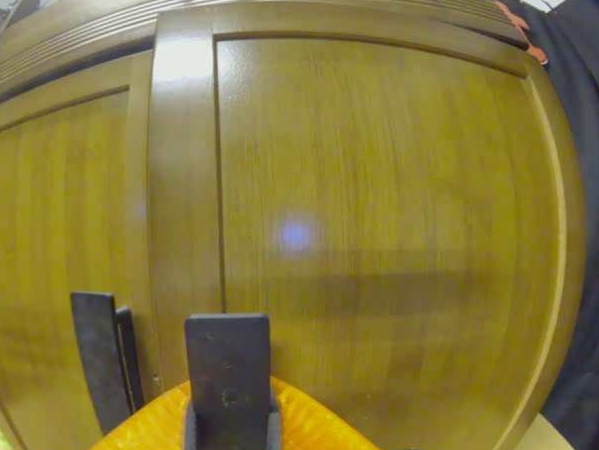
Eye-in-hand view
Compute the depth of point (405,112) in camera coordinates. Answer in inches. Number only.

6.1

Distance from point (405,112) to point (175,125)? Answer in inches. Number only.

4.7

Could you estimate how far point (175,125) is from the camera? Answer in inches. Number only.

5.8

what depth is point (290,120) at
Answer in inches. Number only.

6.0

What distance is point (472,205) from the camera at? Answer in inches. Number only.

6.1

Give me the depth of point (265,312). Answer in inches. Number only.

5.9

Need depth of point (359,224) from the camera. Answer in inches. Number only.

6.0

Depth estimate for point (462,65), please. Answer in inches. Number only.

6.2

